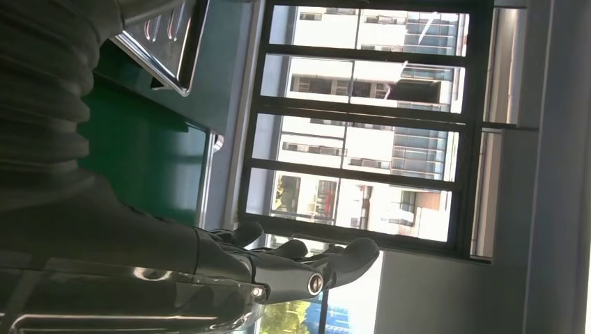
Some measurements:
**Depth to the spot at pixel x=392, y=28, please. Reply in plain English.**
Approximately 2.42 meters.

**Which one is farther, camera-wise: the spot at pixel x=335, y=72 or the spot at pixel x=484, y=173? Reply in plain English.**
My answer is the spot at pixel x=335, y=72.

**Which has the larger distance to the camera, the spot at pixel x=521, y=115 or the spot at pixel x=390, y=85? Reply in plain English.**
the spot at pixel x=390, y=85

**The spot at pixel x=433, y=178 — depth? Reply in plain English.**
Around 2.28 meters.

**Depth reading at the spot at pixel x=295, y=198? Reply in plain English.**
Looks like 2.56 meters.

